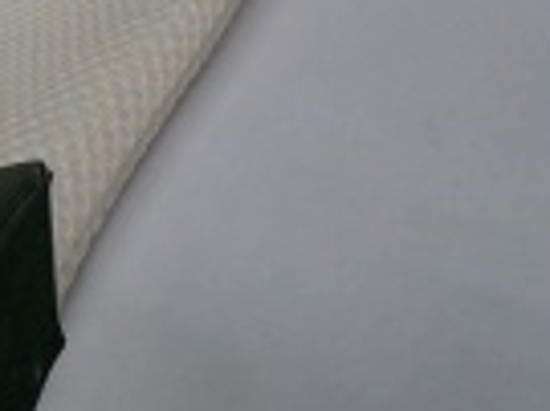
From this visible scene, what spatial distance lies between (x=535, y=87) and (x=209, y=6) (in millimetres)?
79

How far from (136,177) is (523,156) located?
0.08 metres

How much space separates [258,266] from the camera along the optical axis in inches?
6.73

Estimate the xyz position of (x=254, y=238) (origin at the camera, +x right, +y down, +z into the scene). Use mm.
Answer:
(-4, 6, 175)

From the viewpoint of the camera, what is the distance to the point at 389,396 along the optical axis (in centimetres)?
15.3

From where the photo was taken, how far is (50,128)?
7.59 inches

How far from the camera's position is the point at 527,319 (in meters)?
0.16

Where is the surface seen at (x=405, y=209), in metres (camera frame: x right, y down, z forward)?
(0.026, 0.001, 0.178)

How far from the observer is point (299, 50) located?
209mm

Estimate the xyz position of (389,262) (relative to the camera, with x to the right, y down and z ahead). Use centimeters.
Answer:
(2.1, 1.1, 17.0)

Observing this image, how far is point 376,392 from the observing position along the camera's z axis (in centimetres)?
15.3

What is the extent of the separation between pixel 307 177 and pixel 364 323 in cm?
3.7

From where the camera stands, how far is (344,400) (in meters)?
0.15

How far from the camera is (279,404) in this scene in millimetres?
152

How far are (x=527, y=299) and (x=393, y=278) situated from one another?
0.080ft

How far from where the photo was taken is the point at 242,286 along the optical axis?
0.17 metres
